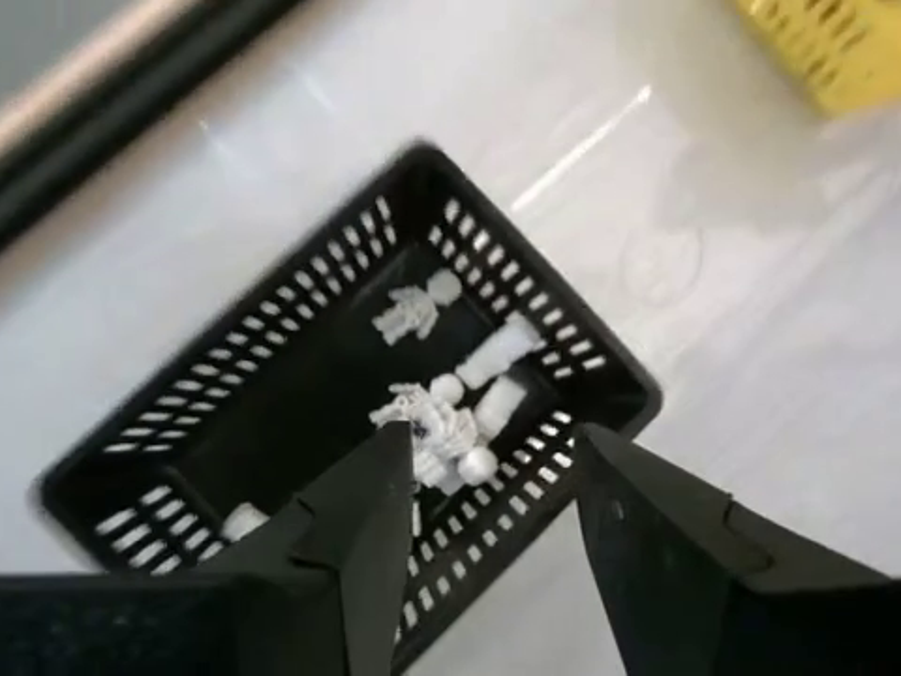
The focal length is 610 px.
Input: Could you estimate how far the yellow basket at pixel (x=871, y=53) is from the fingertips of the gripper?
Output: Something like 22.5 centimetres.
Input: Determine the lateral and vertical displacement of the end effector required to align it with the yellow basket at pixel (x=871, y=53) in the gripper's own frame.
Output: You'd move 14.8 centimetres right and 8.0 centimetres up.
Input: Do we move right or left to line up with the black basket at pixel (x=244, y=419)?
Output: Left!
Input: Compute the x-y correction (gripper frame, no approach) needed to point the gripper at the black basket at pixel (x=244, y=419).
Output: Go 8.2 centimetres left and 4.7 centimetres down.
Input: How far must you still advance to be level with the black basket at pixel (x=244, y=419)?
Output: Close to 10.3 centimetres.
